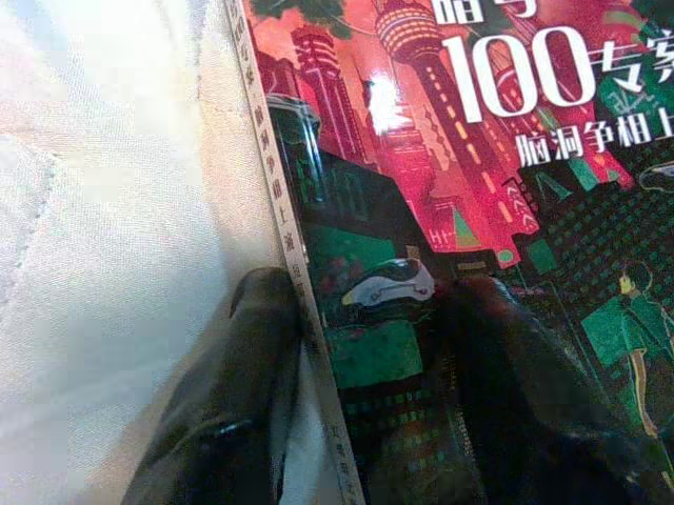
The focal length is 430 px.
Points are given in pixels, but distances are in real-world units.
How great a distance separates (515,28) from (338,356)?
0.319 feet

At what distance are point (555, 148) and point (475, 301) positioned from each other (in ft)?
0.182

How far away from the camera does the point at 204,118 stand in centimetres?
10.6

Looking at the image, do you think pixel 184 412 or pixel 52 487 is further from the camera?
pixel 52 487

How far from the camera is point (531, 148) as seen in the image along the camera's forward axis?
0.361 ft

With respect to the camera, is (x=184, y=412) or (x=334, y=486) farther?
(x=334, y=486)

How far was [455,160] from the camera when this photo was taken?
0.104 meters

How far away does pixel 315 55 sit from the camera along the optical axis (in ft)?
0.324

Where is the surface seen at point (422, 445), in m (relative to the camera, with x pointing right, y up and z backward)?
(0.017, -0.040, -0.089)

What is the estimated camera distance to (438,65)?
10.7cm

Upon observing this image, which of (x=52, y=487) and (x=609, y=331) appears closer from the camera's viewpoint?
(x=52, y=487)

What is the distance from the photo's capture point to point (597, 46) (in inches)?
4.67

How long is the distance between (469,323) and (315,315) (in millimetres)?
31

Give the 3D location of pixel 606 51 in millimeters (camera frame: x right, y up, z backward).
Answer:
(74, 57, -119)

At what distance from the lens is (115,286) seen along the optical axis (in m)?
0.092

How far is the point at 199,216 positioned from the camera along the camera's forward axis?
0.329 ft

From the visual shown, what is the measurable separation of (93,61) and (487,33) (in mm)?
98

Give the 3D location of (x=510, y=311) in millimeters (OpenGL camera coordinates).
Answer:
(30, -10, -76)

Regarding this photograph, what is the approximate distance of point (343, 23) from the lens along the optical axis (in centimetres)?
10.1

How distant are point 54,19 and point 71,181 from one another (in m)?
0.040

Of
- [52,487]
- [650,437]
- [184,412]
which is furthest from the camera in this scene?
[650,437]

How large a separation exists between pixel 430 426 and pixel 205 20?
0.109m

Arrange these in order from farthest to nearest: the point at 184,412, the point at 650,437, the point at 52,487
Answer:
the point at 650,437, the point at 52,487, the point at 184,412
